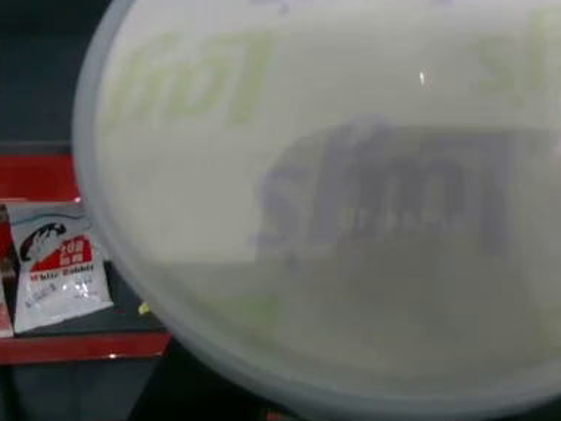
Q: Say the depth of the surface at (27, 111). Use a full sentence.
A: The distance between the lens and the surface at (27, 111) is 39.5 cm.
Q: Report the depth value at the surface at (52, 86). Use a full sentence.
A: The camera's distance to the surface at (52, 86) comes out to 41.1 cm.
Q: How far is the surface at (65, 149) to the surface at (27, 111)? Use a full sentence.
A: The distance of the surface at (65, 149) from the surface at (27, 111) is about 5.6 cm.
Q: The surface at (65, 149) and the surface at (31, 221): which one is nearer to the camera? Use a full sentence.
A: From the camera's viewpoint, the closer of the surface at (65, 149) and the surface at (31, 221) is the surface at (65, 149).
Q: How far away from the viewer does the surface at (9, 331) sit? Use a full sentence.
A: From where the picture was taken, the surface at (9, 331) is about 72.8 cm away.
Q: Along the viewing direction, how far away is the surface at (122, 308)? Use a full sentence.
A: The surface at (122, 308) has a depth from the camera of 74.5 cm.
Q: Checking: how far is the surface at (2, 303) from the surface at (122, 308)? Use a full sentence.
A: The real-world distance between the surface at (2, 303) and the surface at (122, 308) is approximately 16.9 cm.
Q: How far from the camera would you say the surface at (2, 303) is? Use a full sentence.
A: In this image, the depth of the surface at (2, 303) is roughly 73.3 cm.
